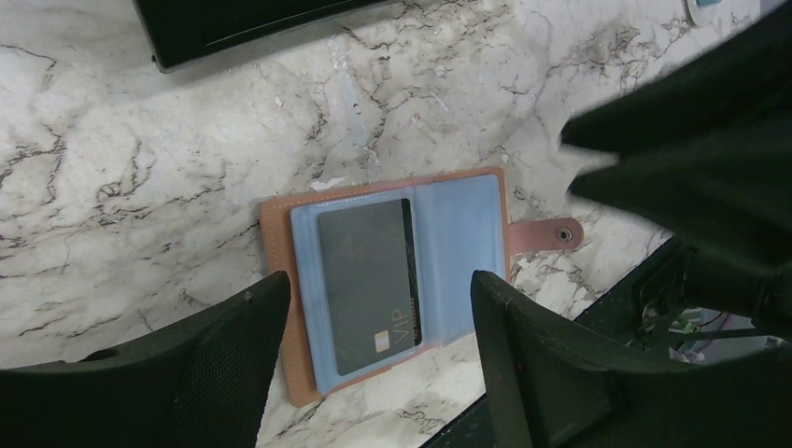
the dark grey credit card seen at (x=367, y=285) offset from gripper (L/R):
0.009 metres left
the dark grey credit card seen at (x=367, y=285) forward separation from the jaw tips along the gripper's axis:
0.031 metres
